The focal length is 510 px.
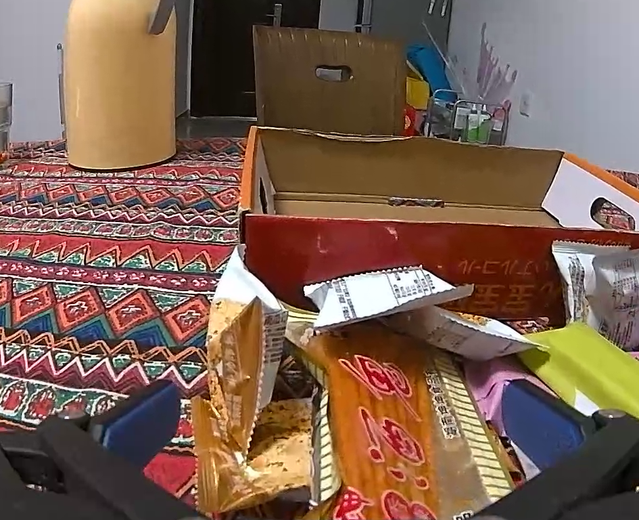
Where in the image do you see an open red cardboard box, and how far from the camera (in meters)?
[405, 248], 0.257 meters

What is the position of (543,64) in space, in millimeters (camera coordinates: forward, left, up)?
(1659, -832, 732)

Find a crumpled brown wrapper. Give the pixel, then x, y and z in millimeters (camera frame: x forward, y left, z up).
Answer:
(234,403), at (181, 32, -53)

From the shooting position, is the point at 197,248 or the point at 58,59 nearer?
the point at 197,248

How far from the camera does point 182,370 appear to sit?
0.787ft

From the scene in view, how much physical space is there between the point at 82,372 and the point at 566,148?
65.24 inches

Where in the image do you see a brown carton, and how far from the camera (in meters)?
(322, 77), 1.139 meters

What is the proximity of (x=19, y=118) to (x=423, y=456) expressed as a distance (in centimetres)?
297.9

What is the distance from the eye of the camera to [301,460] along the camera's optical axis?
0.18 metres

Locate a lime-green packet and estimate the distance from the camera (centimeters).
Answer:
[613,376], 18.3 centimeters

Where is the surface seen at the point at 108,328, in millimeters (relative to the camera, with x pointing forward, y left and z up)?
(264, 118, -38)

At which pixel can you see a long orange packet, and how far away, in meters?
[390,416], 0.166 meters

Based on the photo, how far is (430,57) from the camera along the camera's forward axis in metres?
2.50

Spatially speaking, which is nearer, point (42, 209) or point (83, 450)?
point (83, 450)

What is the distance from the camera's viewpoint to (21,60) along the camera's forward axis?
7.499 ft

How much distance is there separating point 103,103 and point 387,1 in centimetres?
265.3

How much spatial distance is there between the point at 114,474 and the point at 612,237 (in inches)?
11.41

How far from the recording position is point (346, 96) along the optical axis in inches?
45.75

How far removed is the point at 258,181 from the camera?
34.8 cm

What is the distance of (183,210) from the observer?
432 mm

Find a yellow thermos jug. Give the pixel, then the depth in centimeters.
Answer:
[121,44], 48.0 centimeters

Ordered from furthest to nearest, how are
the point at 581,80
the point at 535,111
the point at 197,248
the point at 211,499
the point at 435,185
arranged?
the point at 535,111
the point at 581,80
the point at 435,185
the point at 197,248
the point at 211,499

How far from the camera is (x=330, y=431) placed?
15.4 centimetres
